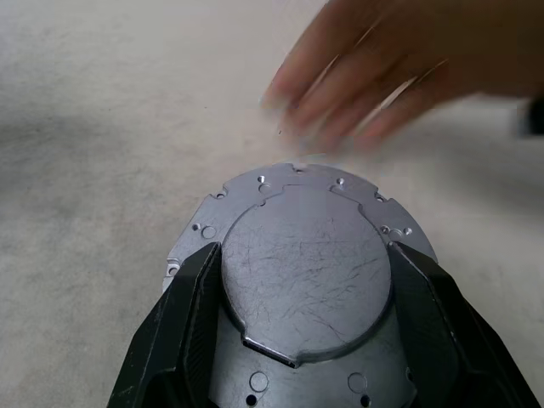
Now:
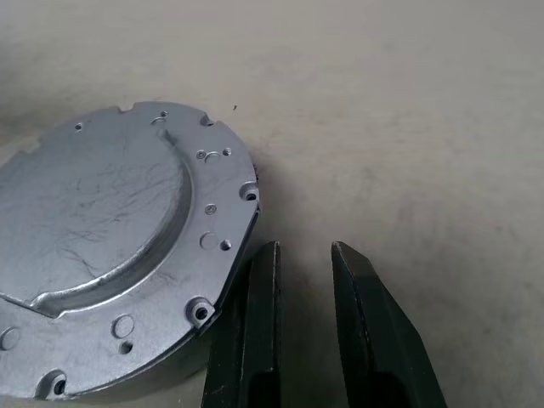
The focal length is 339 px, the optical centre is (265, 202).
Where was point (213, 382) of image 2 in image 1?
on the gripper
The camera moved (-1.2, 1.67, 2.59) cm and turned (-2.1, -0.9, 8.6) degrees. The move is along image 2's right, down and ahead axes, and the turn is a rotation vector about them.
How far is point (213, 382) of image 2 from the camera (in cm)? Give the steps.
In image 1: it moves with the camera, so can't triangulate
Depth by eye: about 6.0 cm
